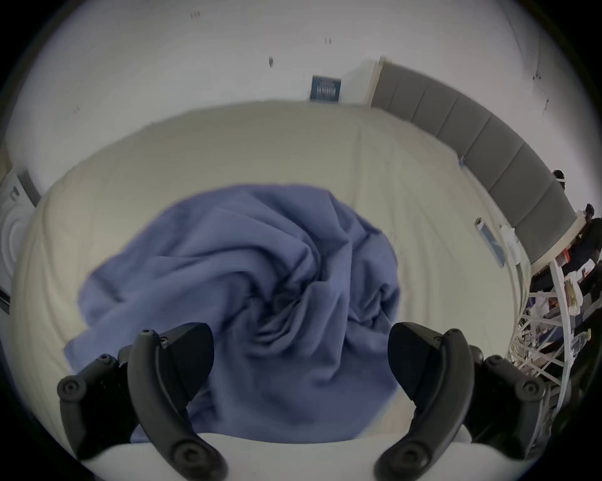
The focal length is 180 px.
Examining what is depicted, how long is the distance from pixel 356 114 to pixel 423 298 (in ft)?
2.482

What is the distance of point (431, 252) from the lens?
249 mm

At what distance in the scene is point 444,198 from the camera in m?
0.345

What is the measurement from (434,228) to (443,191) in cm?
17.9

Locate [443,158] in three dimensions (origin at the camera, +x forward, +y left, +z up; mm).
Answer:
(461, -512, 297)

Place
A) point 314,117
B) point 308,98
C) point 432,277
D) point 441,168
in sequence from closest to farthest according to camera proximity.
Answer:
point 432,277, point 441,168, point 314,117, point 308,98

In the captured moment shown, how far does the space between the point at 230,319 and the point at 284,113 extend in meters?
0.662

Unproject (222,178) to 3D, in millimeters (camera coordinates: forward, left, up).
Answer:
(280, 139, 111)

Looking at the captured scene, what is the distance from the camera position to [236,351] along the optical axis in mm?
121

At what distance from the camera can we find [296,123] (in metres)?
0.463

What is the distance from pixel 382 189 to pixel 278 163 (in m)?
0.205

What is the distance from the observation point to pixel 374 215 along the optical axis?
272 millimetres

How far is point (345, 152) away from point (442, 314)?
37.5 cm

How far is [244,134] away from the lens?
39.3 centimetres

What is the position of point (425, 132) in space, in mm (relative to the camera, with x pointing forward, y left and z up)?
(557, -543, 476)

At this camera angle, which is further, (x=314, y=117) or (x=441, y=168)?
(x=314, y=117)

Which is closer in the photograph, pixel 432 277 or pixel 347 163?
pixel 432 277

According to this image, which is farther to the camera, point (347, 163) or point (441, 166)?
point (441, 166)

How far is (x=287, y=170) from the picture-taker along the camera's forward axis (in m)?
0.307

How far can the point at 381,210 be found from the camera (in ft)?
0.924

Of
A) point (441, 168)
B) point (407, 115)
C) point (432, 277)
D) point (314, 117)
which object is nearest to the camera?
point (432, 277)

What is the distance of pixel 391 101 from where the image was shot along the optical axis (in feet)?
2.098

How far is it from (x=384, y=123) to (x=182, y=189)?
765 mm
